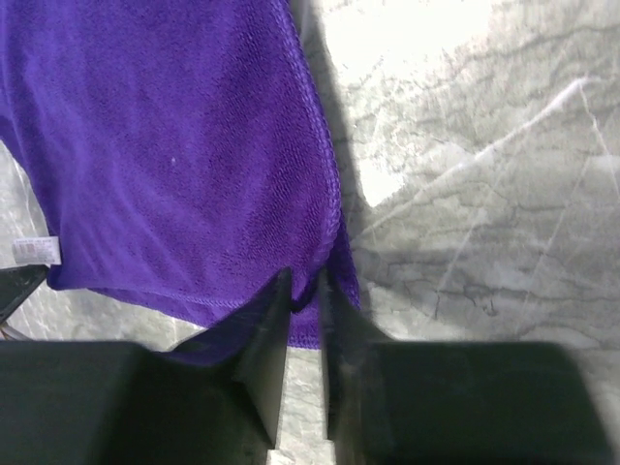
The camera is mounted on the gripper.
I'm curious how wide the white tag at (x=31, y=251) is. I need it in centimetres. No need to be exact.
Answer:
2 cm
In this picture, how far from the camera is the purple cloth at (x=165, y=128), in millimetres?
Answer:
174 mm
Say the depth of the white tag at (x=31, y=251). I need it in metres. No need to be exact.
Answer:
0.30 m
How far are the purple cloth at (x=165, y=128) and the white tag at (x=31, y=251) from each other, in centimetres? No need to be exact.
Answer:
21 cm
